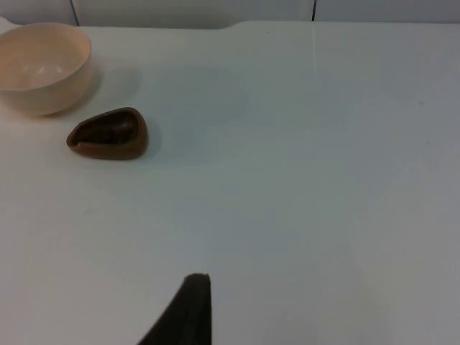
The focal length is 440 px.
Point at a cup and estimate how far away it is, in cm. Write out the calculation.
Pixel: (108, 134)
Edge pixels: (69, 133), (147, 133)
Span in pixels = 147 - 69 = 78 px
Physical span: about 9.2 cm
Depth = focal length * physical span / span in pixels = 440 * 9.2 / 78 = 51.9 cm
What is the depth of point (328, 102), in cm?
59.5
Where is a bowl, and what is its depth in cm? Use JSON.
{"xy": [39, 64], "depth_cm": 62.6}
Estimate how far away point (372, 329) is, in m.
0.391
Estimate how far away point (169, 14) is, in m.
0.734
